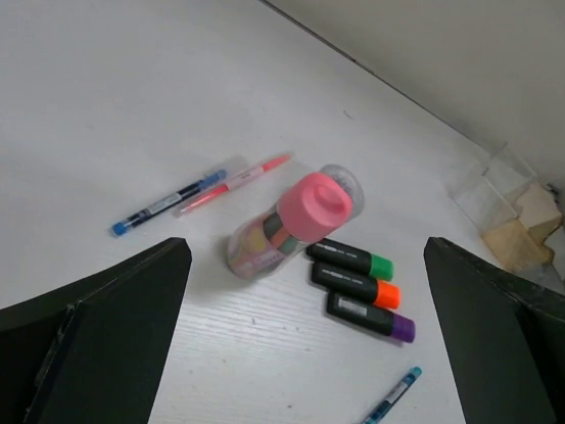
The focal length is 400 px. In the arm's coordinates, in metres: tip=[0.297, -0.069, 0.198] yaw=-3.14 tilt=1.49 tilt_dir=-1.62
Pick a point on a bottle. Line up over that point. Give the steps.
Bottle: pixel (292, 219)
Going straight down, the gripper lands at: (155, 348)
Error right in the image ~ 0.043 m
Error up in the image ~ 0.068 m
Image right, in the arm's axes = (cos(yaw), sin(yaw)) = (cos(-3.14), sin(-3.14)) = (-1.000, -0.002)
Image up, in the arm's axes = (-sin(yaw), cos(yaw)) = (0.002, -1.000)
Move = error right * image right + error up * image up = 0.043 * (-1.000, -0.002) + 0.068 * (0.002, -1.000) = (-0.043, -0.068) m
Goal = tip + move = (0.297, -0.069) + (-0.043, -0.068) = (0.254, -0.137) m
Length of the move = sqrt((-0.043)**2 + (-0.068)**2) = 0.080 m
Lined up before moving (within 0.02 m)? 0.080 >= 0.02, so no
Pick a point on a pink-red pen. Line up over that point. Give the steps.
Pink-red pen: pixel (233, 182)
Going straight down, the gripper lands at: (155, 348)
Error right in the image ~ 0.034 m
Error up in the image ~ 0.153 m
Image right, in the arm's axes = (cos(yaw), sin(yaw)) = (cos(-3.14), sin(-3.14)) = (-1.000, -0.002)
Image up, in the arm's axes = (-sin(yaw), cos(yaw)) = (0.002, -1.000)
Move = error right * image right + error up * image up = 0.034 * (-1.000, -0.002) + 0.153 * (0.002, -1.000) = (-0.034, -0.153) m
Goal = tip + move = (0.297, -0.069) + (-0.034, -0.153) = (0.263, -0.222) m
Length of the move = sqrt((-0.034)**2 + (-0.153)**2) = 0.157 m
Lined up before moving (within 0.02 m)? 0.157 >= 0.02, so no
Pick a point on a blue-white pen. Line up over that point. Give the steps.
Blue-white pen: pixel (168, 199)
Going straight down, the gripper lands at: (155, 348)
Error right in the image ~ -0.019 m (as if seen from straight overhead; perspective puts the point's pixel right of the landing spot)
Error up in the image ~ 0.113 m
Image right, in the arm's axes = (cos(yaw), sin(yaw)) = (cos(-3.14), sin(-3.14)) = (-1.000, -0.002)
Image up, in the arm's axes = (-sin(yaw), cos(yaw)) = (0.002, -1.000)
Move = error right * image right + error up * image up = -0.019 * (-1.000, -0.002) + 0.113 * (0.002, -1.000) = (0.019, -0.113) m
Goal = tip + move = (0.297, -0.069) + (0.019, -0.113) = (0.316, -0.182) m
Length of the move = sqrt(0.019**2 + (-0.113)**2) = 0.115 m
Lined up before moving (within 0.02 m)? 0.115 >= 0.02, so no
